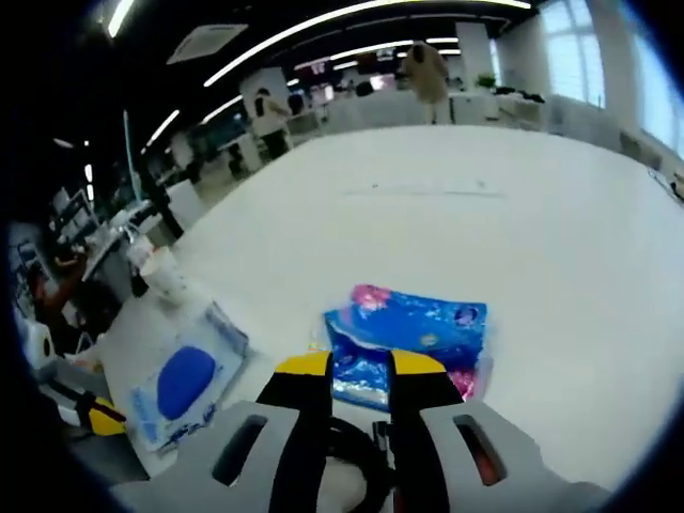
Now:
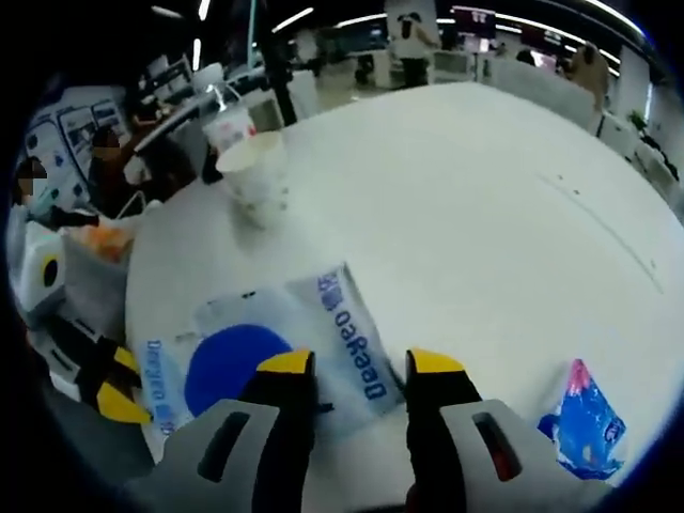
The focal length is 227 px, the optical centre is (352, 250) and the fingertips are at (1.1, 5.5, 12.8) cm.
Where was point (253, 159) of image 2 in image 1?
[158, 264]
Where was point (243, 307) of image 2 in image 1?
[177, 341]
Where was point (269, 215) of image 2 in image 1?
[177, 294]
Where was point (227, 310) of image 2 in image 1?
[169, 347]
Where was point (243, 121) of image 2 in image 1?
[146, 244]
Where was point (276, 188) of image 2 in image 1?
[175, 278]
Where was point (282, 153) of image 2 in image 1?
[171, 256]
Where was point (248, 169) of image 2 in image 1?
[156, 271]
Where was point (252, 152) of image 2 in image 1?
[157, 261]
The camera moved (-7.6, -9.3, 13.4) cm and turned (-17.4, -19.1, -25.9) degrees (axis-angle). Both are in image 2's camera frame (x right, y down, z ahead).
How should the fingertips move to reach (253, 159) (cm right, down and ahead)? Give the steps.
In image 1: (158, 264)
Lens distortion: too large to triangulate
Depth ~ 16.0 cm
Right of the camera ~ -7.9 cm
Down from the camera ~ -7.3 cm
Offset = (right, down, depth) - fingertips = (-7.9, -7.3, 16.0) - (1.1, 5.5, 12.8) = (-9.0, -12.8, 3.2) cm
Would closing now pinch that exact spot? no
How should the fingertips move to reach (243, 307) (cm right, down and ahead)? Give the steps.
In image 1: (177, 341)
Lens distortion: noticeable, but triangulation still works here
With the camera's turn undone = (177, 341) rotated by (17.4, 19.1, 25.9) degrees = (274, 208)
Disparity in y = 208 - 307 = -99 px
Pixels from centre = 208 - 250 = -42 px
Depth = (focal length * move down - pixels from centre * move ahead) / disparity = (227 * (-9.3) - (-42) * 13.4) / (-99) = (-2111.1 - (-562.8)) / (-99) = -1548.3 / (-99) = 15.6 cm
Right of the camera ~ -8.3 cm
Down from the camera ~ 4.4 cm
Offset = (right, down, depth) - fingertips = (-8.3, 4.4, 15.6) - (1.1, 5.5, 12.8) = (-9.4, -1.1, 2.8) cm
Would closing now pinch that exact spot? no
